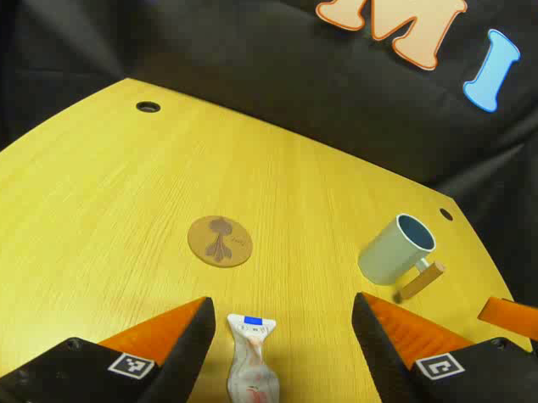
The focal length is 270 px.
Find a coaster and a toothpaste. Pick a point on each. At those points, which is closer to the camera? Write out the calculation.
Coaster: at (219, 240), depth ≈ 31.4 cm
Toothpaste: at (253, 378), depth ≈ 17.9 cm
Comparison: 17.9 < 31.4
Closer to the camera: toothpaste
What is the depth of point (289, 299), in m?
0.292
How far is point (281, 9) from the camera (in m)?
0.462
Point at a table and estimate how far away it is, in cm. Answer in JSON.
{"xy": [82, 181], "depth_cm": 28.0}
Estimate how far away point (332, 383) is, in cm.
21.4
